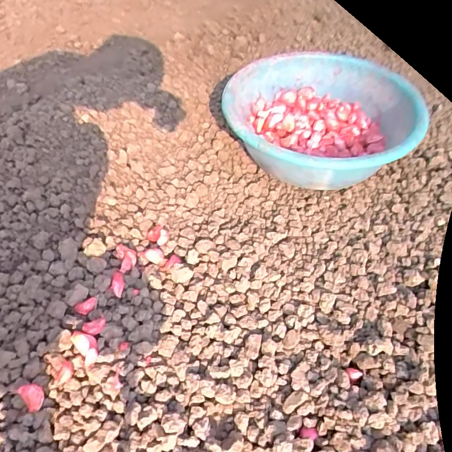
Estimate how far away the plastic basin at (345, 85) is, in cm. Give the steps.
Edge pixels: (222, 115), (429, 115)
Real span ≈ 35.2 cm
Span in pixels = 429 - 222 = 207 px
Focal length ≈ 390 px
Depth = focal length * real span / span in pixels = 390 * 35.2 / 207 = 66.3 cm
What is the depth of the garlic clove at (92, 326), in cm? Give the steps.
Edge pixels: (81, 330), (106, 322)
Real span ≈ 3.1 cm
Span in pixels = sqrt((106 - 81)^2 + (330 - 322)^2) = 26 px
Depth = focal length * real span / span in pixels = 390 * 3.1 / 26 = 46.5 cm
